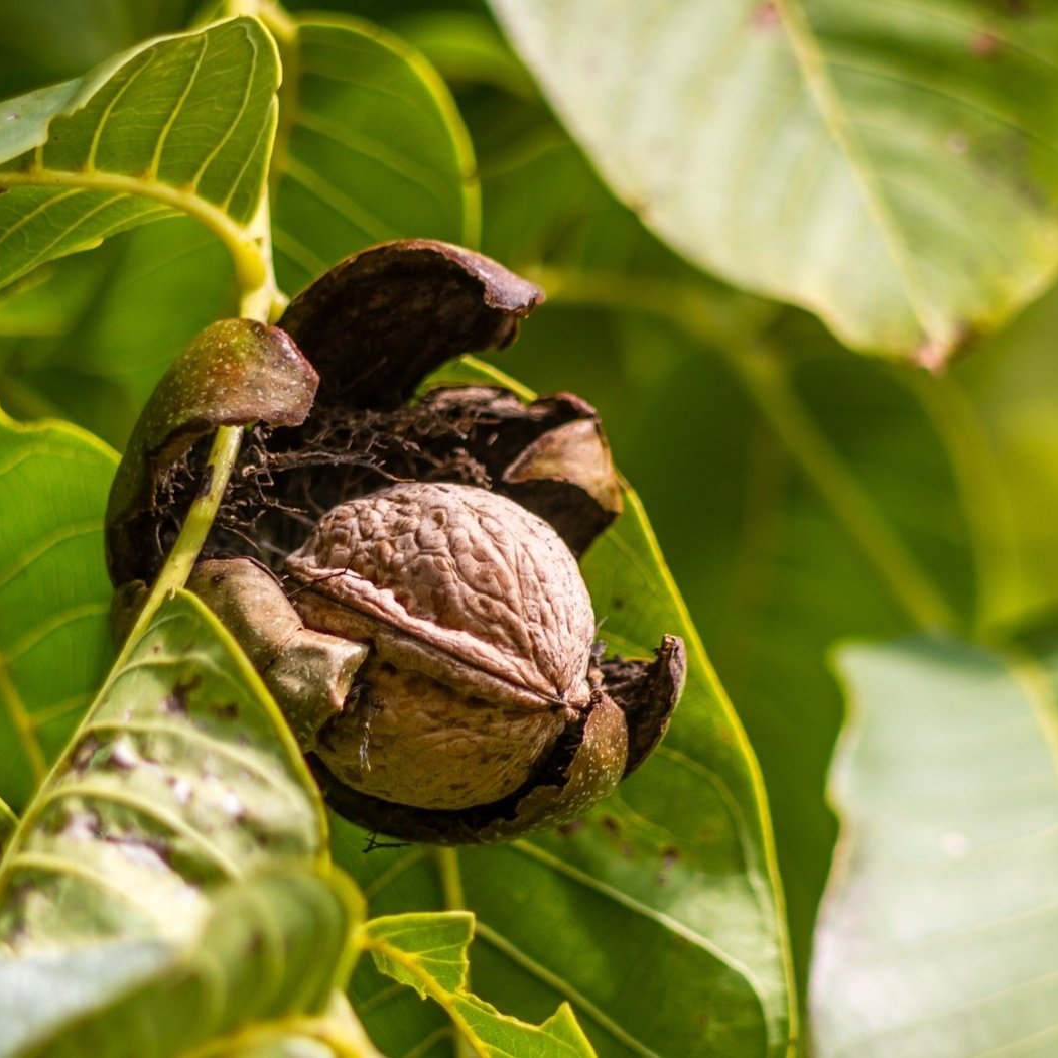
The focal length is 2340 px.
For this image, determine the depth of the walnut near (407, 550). approximately 21.3 cm
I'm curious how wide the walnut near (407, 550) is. approximately 5.3 cm
